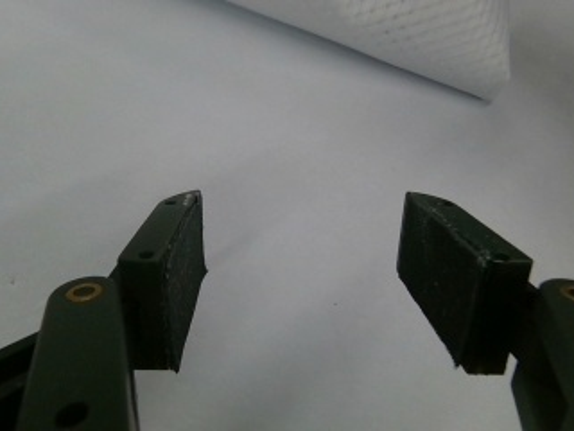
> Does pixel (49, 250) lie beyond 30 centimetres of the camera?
No.
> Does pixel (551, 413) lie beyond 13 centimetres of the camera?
No.
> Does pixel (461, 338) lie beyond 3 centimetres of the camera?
Yes.
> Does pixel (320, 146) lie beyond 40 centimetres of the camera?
No.
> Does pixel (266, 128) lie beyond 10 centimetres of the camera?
Yes.
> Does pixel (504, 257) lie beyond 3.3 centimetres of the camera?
Yes.
